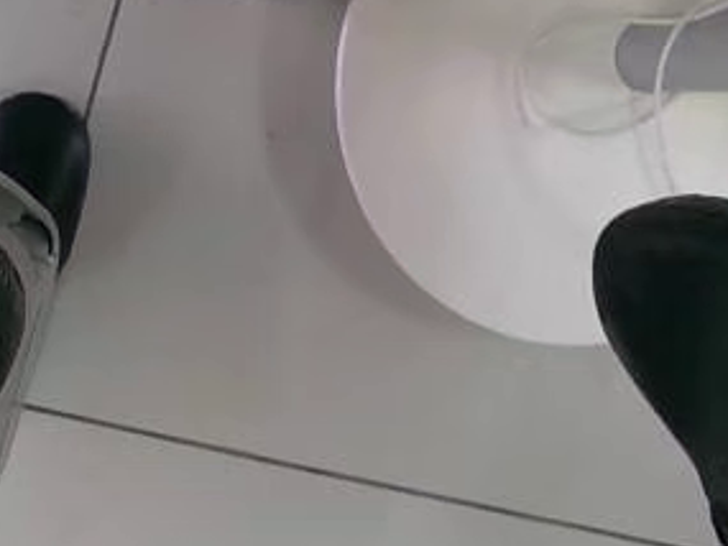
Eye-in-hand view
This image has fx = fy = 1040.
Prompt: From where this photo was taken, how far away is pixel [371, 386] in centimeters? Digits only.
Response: 67.0

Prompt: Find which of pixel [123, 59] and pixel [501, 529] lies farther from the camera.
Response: pixel [501, 529]

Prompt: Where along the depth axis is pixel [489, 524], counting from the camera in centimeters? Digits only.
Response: 71.9

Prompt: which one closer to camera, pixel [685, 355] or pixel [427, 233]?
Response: pixel [685, 355]

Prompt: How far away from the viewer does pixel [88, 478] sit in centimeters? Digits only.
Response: 63.9

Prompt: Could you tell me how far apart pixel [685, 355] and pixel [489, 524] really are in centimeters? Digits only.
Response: 64.5

